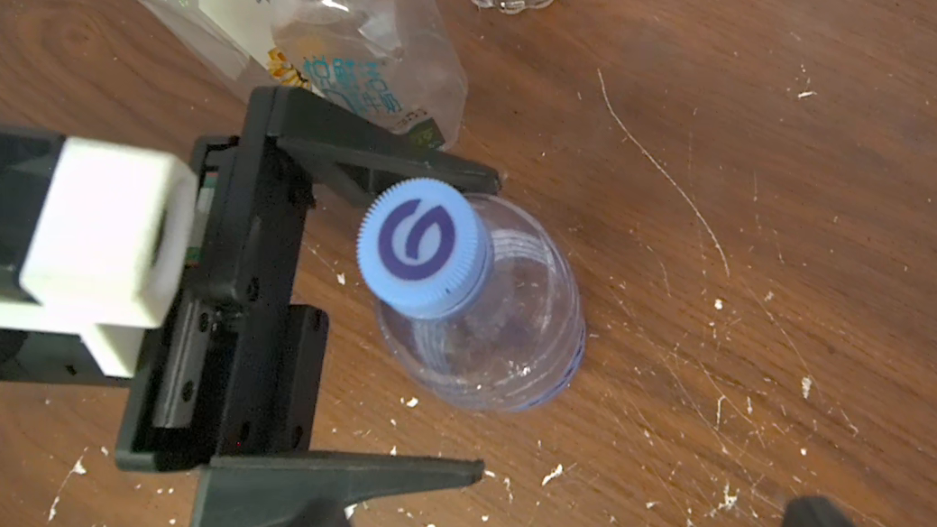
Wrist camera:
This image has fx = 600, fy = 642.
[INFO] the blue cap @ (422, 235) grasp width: 4cm
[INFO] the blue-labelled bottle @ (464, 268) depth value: 16cm
